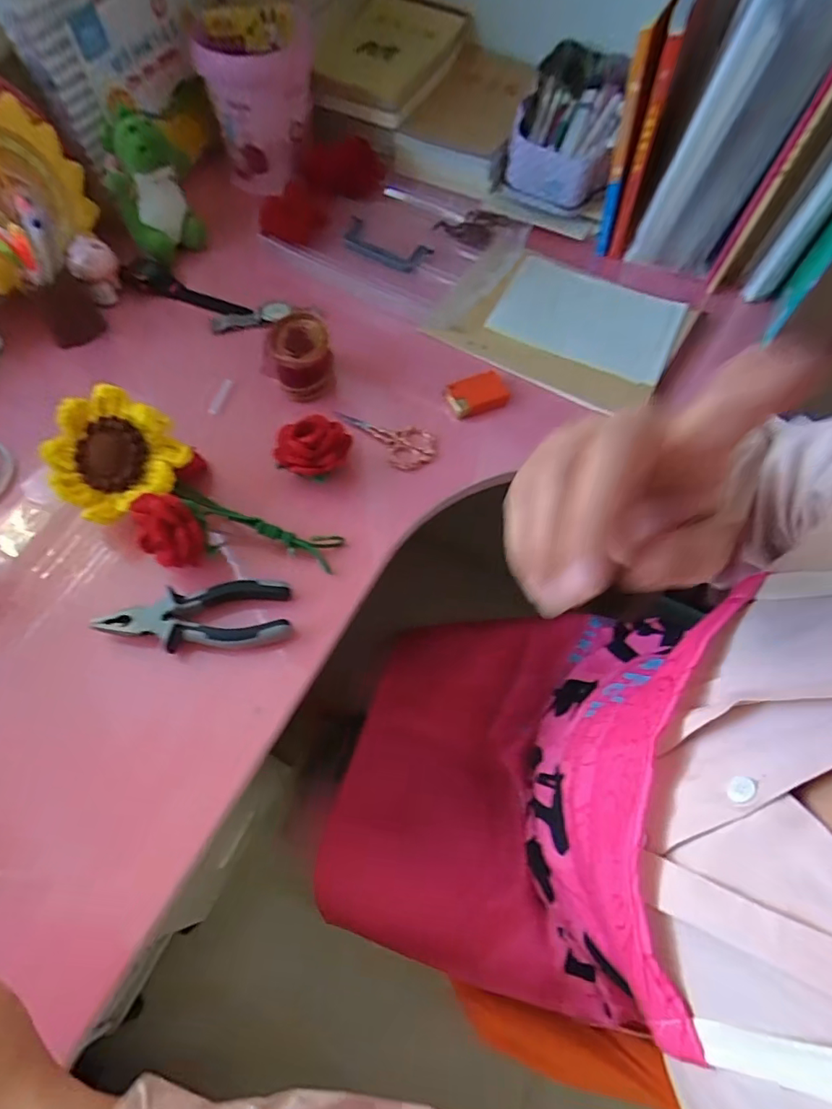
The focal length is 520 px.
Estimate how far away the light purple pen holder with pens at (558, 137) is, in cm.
59.3
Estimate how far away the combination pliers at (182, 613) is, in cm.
42.3
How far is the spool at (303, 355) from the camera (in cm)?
51.3
